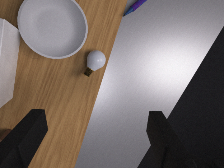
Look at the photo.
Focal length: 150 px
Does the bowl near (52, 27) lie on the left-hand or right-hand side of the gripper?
left

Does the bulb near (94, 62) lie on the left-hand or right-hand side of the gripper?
left

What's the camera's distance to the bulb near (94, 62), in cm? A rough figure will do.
23

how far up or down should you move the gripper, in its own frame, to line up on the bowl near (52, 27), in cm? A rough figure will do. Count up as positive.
7

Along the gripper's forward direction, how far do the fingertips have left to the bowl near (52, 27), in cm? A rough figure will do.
14

